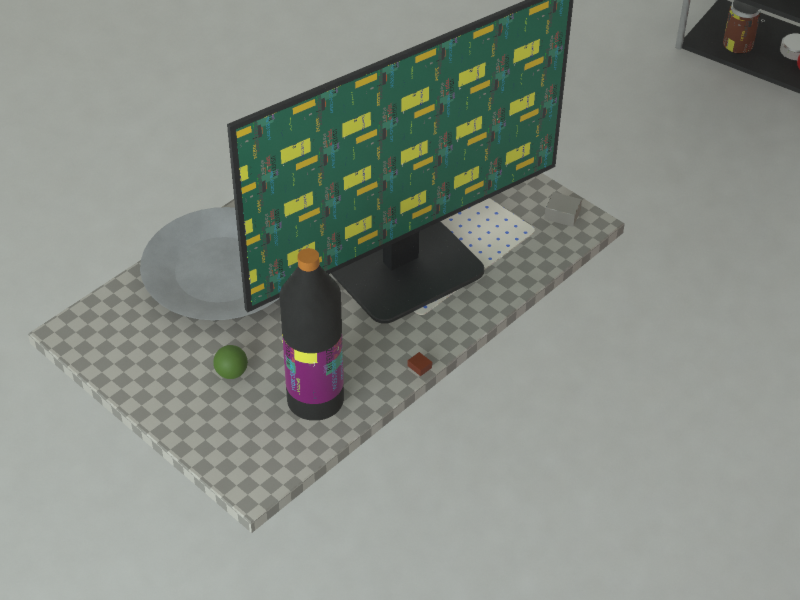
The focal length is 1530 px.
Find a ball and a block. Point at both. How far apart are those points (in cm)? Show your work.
Ball: pixel (230, 362), depth ≈ 234.6 cm
Block: pixel (563, 209), depth ≈ 261.2 cm
Difference across the image ≈ 59.4 cm
Depth difference = 261.2 − 234.6 = 26.6 cm
Total distance = √(difference across the image² + depth difference²) = √(59.4² + 26.6²) = 65.1 cm
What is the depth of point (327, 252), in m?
2.39
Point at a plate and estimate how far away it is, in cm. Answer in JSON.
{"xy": [197, 266], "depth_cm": 254.6}
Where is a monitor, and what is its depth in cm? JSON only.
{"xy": [399, 160], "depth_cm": 234.8}
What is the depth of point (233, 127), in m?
2.10
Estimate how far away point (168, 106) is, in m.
4.08
